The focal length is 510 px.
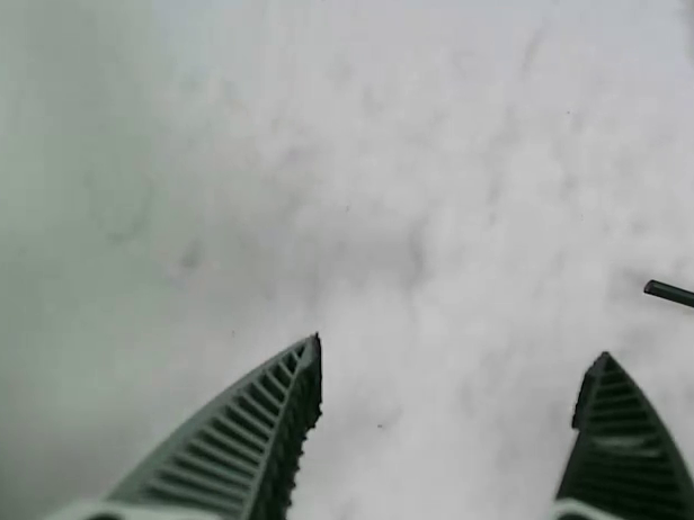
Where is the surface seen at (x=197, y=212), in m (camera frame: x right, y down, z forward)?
(-0.054, -0.017, 0.186)

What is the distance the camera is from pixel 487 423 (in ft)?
0.582

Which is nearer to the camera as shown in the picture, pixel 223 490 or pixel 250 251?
pixel 223 490

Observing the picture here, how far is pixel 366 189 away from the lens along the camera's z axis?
0.604 ft

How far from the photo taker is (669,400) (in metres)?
0.175

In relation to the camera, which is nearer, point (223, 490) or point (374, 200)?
point (223, 490)

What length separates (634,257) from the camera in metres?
0.179

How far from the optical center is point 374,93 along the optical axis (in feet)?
0.610

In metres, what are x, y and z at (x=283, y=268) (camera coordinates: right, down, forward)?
(-0.023, 0.003, 0.183)

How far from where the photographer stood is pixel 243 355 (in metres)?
0.182

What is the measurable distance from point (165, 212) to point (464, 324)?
11.5 cm

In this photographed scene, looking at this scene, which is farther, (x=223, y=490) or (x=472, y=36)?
(x=472, y=36)

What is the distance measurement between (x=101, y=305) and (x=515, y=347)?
0.487 ft

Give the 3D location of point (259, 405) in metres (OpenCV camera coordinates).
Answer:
(-0.017, 0.028, 0.099)

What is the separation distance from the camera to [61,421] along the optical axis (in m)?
0.182

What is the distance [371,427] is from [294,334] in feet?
0.138

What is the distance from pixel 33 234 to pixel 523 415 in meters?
0.187

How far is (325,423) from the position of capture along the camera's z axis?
0.587 feet

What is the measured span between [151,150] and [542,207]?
0.143m

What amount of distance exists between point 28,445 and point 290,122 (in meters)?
0.149

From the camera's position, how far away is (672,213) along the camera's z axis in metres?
0.179
